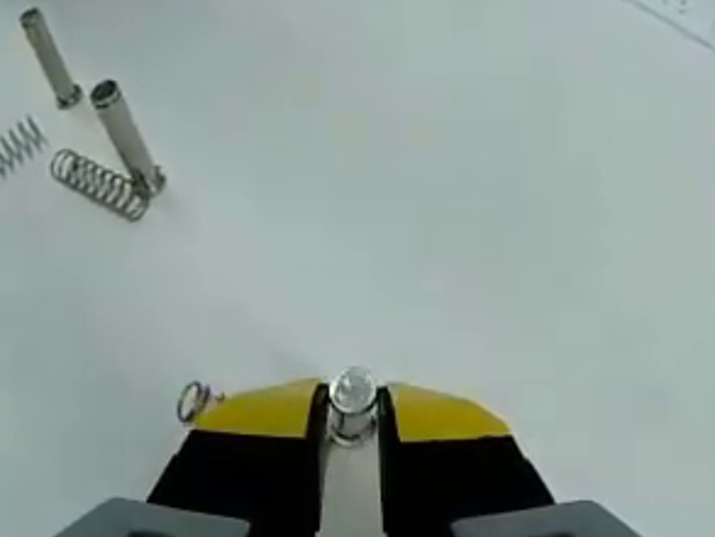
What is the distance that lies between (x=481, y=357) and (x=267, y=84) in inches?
6.50

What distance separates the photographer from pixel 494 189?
21.7 centimetres

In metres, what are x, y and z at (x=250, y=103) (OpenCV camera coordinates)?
(-0.052, -0.079, 0.237)

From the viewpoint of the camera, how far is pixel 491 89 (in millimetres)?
245

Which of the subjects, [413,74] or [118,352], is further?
[413,74]

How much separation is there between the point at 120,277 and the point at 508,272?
15.5 centimetres

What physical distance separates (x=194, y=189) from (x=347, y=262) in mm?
75

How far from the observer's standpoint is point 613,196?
8.47 inches

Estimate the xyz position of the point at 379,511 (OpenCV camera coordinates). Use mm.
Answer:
(8, 82, 159)

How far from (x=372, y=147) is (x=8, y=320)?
178mm

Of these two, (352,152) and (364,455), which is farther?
(352,152)

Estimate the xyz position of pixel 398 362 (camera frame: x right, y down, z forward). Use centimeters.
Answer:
(1.5, 3.4, 18.3)

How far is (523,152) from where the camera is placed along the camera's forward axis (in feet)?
0.742

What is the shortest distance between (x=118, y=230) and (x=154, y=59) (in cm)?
11.1

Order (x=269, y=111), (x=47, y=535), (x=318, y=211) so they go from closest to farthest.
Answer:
(x=47, y=535) < (x=318, y=211) < (x=269, y=111)

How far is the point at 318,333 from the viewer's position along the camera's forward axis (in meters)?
0.188

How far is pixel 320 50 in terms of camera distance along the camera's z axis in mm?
256

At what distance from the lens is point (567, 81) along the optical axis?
0.249m

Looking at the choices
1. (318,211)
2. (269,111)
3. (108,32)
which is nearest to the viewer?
(318,211)

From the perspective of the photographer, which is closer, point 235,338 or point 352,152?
point 235,338

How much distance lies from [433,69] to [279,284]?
13.9cm

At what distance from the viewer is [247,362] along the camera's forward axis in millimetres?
182

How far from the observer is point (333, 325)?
0.619 ft
